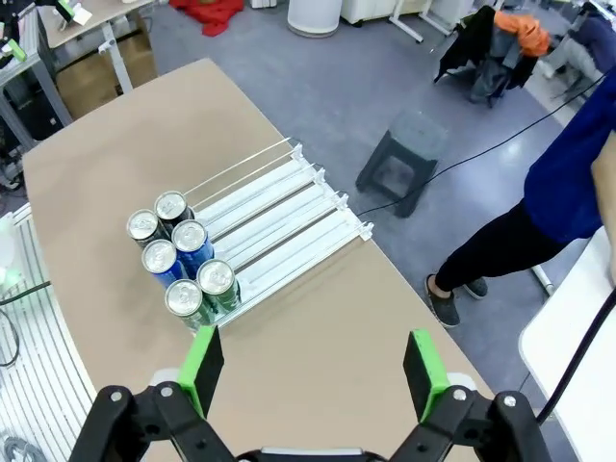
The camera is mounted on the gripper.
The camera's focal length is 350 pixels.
**Before I do anything, I need to know how wide the green can located at (218, 284) is. Measure in centimeters. Just the number.**
5

**Depth to the blue can located at (191, 240), please. Measure in centimeters. Just the number.**
48

**Quick one: depth of the black can located at (171, 209), in centimeters? Just the number.**
52

